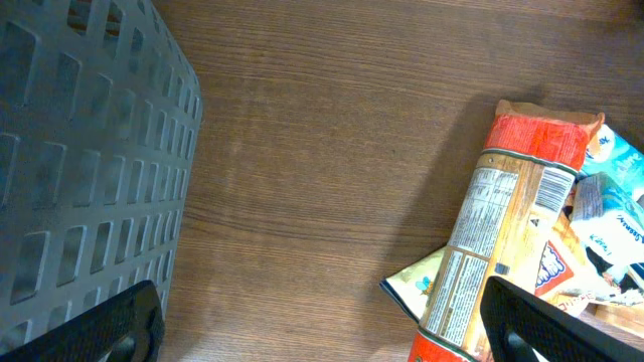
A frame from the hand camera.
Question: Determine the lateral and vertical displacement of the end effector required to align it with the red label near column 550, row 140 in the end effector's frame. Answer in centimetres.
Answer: 21 cm right; 2 cm down

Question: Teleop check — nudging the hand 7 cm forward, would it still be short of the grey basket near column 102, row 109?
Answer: yes

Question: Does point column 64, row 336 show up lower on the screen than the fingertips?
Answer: yes

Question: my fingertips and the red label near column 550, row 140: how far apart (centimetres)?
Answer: 29 cm

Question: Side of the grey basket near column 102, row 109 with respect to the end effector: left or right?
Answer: left

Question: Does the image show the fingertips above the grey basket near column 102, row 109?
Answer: no

